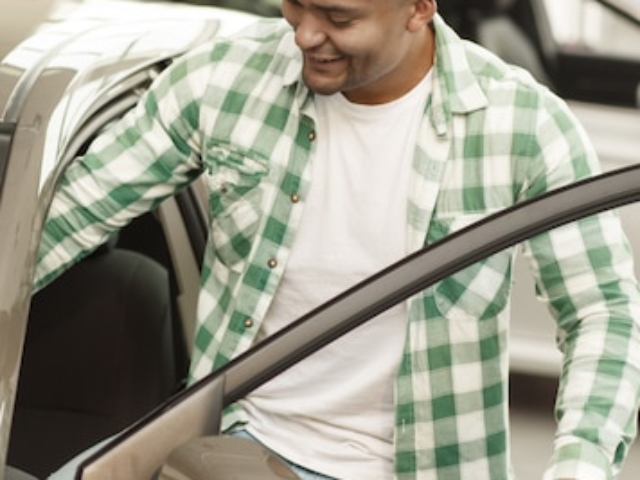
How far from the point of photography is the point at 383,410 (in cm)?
237

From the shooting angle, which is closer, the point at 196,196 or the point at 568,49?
the point at 196,196

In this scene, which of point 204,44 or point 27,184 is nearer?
point 27,184

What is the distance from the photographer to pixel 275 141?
96.5 inches

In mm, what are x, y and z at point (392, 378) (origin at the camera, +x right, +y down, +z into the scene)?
(87, 165, 2351)

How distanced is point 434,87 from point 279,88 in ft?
0.64

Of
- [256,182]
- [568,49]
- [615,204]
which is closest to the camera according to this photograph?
[615,204]

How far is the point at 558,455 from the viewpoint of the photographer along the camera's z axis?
7.04 feet

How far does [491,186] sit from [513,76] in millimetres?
154

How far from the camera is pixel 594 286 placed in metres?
2.29

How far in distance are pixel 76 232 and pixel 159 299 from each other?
12.1 inches

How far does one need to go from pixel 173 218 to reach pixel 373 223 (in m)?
0.49

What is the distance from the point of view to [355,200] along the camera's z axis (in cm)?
241

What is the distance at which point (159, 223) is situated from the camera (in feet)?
9.18

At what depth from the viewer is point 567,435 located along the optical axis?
217 cm

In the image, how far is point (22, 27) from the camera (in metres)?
2.57

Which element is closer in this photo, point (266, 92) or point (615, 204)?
point (615, 204)

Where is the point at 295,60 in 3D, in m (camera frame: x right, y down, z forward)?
(-0.03, -0.23, 2.49)

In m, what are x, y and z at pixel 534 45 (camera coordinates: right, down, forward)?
(0.72, -0.65, 6.58)

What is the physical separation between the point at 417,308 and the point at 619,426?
272 millimetres

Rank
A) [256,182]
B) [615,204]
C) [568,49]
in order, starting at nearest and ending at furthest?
[615,204] < [256,182] < [568,49]

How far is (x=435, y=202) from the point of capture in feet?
7.78

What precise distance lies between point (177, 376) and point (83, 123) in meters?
0.51
